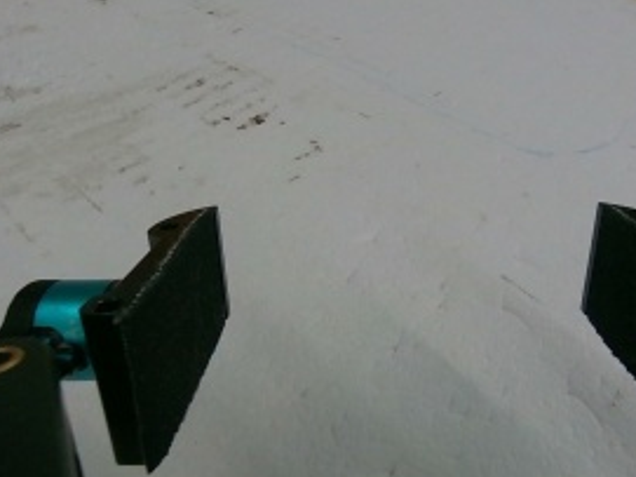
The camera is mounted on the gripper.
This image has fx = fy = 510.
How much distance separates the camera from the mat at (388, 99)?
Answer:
about 23.1cm
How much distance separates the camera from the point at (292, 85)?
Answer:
about 24.3cm
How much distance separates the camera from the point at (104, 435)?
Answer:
about 12.3cm
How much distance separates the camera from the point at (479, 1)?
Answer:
about 31.5cm
